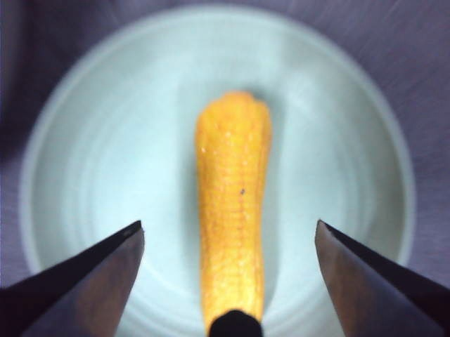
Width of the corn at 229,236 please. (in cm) The real width of the corn at 229,236 is roughly 3.2 centimetres.
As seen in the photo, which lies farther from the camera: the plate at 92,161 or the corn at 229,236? Depth comparison of the plate at 92,161 and the corn at 229,236: the farther is the plate.
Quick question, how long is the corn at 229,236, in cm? In the real world, the longest dimension of the corn at 229,236 is about 10.8 centimetres.
